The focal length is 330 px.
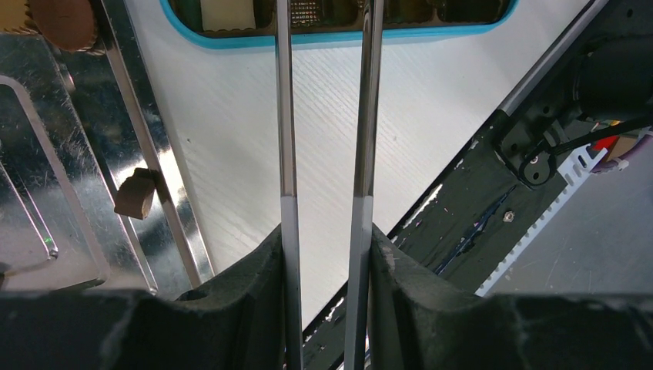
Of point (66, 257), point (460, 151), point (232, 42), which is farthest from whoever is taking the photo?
point (460, 151)

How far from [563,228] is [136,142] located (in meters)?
0.38

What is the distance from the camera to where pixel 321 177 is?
0.24m

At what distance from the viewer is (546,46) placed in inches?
10.36

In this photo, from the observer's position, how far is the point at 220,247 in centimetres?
23.4

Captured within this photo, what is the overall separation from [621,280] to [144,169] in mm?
503

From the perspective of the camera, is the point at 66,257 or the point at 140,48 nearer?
the point at 140,48

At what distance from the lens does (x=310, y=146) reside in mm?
232

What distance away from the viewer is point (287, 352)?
4.53 inches

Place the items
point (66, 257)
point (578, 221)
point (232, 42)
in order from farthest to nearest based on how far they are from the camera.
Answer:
1. point (578, 221)
2. point (66, 257)
3. point (232, 42)

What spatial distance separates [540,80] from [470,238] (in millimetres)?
144

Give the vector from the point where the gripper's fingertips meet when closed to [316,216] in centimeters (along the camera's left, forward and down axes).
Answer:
(1.0, 10.0, 0.4)

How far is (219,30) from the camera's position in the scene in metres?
0.19

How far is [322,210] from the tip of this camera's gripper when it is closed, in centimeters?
10.0

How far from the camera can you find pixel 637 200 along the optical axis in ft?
1.15

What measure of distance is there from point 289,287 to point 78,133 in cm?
16.4

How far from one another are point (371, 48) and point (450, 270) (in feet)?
0.81

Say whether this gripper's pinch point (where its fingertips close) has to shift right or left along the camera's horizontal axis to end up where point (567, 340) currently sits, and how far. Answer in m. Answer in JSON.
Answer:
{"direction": "right", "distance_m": 0.024}

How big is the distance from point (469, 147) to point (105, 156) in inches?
10.21

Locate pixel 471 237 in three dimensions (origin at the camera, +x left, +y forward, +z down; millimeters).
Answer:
(-125, 297, 46)

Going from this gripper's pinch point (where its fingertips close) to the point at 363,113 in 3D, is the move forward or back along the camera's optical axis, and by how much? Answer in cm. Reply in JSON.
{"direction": "back", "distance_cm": 4.0}

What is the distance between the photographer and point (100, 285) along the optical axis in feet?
0.71

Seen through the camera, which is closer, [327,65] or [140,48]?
[140,48]

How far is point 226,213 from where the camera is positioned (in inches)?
9.00

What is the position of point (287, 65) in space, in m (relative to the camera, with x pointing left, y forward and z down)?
(0.014, 0.104, -0.038)

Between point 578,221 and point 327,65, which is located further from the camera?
point 578,221

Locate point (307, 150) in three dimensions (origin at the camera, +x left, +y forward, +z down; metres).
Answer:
(0.017, 0.232, -0.025)
